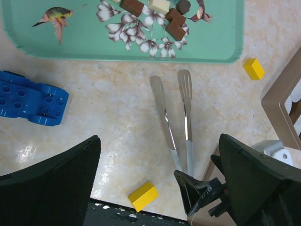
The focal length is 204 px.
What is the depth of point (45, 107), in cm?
28.2
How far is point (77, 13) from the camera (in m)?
0.305
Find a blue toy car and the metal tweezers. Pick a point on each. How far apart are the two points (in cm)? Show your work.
Blue toy car: at (23, 98), depth ≈ 25.6 cm
Metal tweezers: at (186, 117), depth ≈ 43.2 cm
Difference in the image plane ≈ 23.2 cm
Depth difference = 43.2 - 25.6 = 17.6 cm
Straight-line distance = sqrt(difference in the image plane^2 + depth difference^2) = sqrt(23.2^2 + 17.6^2) = 29.1 cm
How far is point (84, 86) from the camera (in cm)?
32.6
